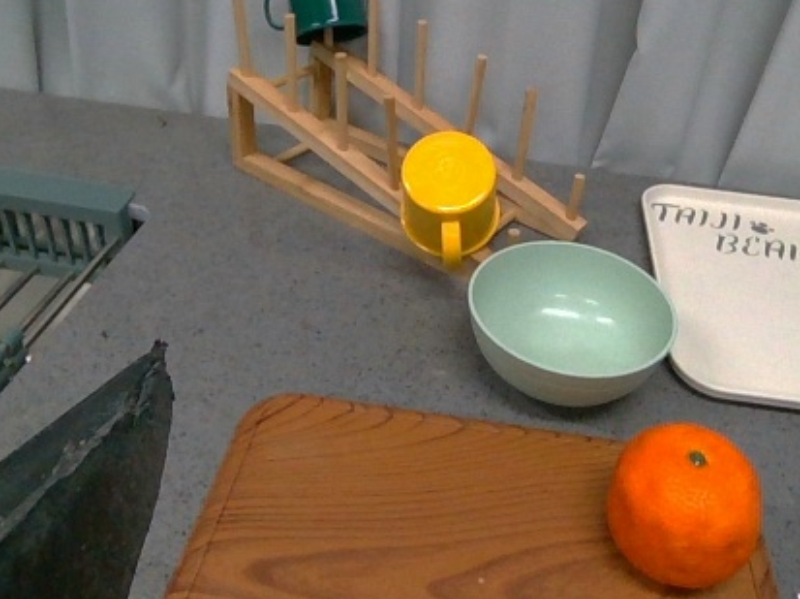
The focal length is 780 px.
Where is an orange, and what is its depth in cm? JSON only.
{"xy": [684, 489], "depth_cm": 36.2}
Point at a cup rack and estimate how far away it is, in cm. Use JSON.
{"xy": [349, 78], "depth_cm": 71.3}
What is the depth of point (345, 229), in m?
0.67
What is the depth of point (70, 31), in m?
0.81
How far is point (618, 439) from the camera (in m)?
0.47
